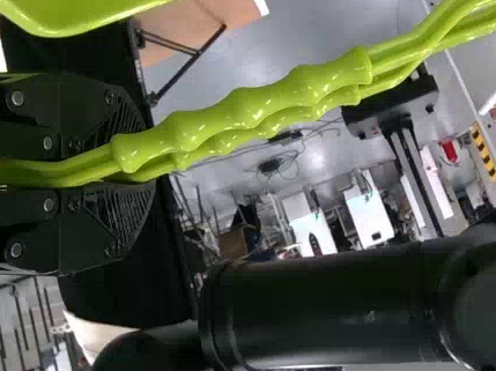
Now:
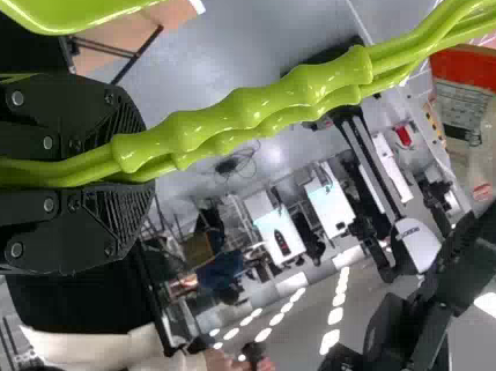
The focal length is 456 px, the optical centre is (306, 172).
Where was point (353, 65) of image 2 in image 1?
moved
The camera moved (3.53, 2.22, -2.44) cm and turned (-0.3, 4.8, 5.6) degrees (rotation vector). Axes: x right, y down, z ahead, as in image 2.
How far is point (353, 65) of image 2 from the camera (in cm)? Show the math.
Match in image 1: it moved, so can't triangulate
Depth by eye ≈ 13.7 cm
